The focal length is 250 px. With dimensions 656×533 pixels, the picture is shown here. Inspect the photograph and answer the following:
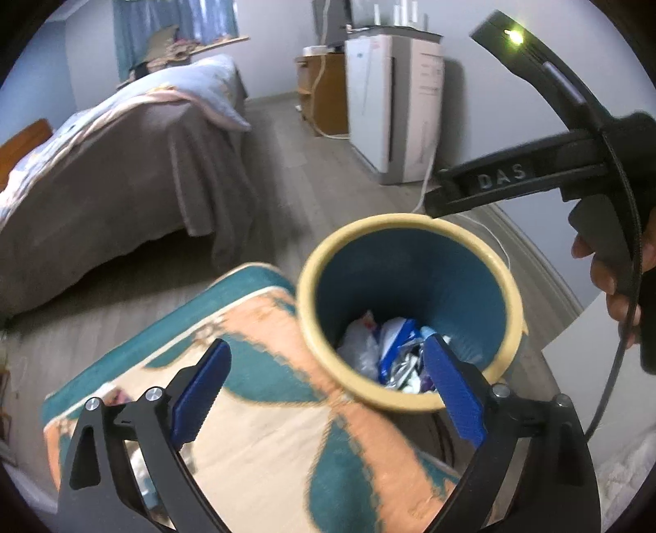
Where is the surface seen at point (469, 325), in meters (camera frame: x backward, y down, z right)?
(-0.333, 0.082, 0.213)

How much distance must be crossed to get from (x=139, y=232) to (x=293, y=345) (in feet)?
1.816

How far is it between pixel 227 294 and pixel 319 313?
0.118 metres

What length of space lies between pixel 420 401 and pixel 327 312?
170 mm

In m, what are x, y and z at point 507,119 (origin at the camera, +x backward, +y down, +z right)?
(-0.492, -0.438, 0.517)

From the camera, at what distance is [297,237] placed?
724 millimetres

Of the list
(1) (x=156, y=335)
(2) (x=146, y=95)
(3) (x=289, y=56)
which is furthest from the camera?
(3) (x=289, y=56)

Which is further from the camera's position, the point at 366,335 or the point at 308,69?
the point at 308,69

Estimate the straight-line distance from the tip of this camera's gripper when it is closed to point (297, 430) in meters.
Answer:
0.129

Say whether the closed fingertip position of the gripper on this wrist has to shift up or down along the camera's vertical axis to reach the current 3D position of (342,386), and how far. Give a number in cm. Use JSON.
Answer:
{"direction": "down", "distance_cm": 6.6}

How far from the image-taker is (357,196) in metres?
0.850

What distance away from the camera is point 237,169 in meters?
0.608

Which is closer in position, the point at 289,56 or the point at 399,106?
the point at 399,106

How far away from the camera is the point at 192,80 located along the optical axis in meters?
0.407

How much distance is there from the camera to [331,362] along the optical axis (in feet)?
0.691

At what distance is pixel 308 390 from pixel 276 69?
3090 mm

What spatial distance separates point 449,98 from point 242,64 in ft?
8.221

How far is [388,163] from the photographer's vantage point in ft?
2.725

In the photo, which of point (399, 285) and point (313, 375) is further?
point (399, 285)

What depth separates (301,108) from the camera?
56.18 inches

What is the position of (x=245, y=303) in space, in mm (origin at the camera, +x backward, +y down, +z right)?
(-287, 39, -98)

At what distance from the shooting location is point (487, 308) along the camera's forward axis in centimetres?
28.4

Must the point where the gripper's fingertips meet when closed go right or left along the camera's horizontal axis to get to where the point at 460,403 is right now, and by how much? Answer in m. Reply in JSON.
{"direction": "right", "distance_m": 0.048}

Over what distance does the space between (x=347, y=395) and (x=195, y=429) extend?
16.8 centimetres

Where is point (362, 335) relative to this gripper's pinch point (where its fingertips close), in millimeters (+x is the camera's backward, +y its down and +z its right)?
(-239, 63, 51)

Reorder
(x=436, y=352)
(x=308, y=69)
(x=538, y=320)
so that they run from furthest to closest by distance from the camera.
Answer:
(x=308, y=69), (x=538, y=320), (x=436, y=352)

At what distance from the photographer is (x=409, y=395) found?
7.21 inches
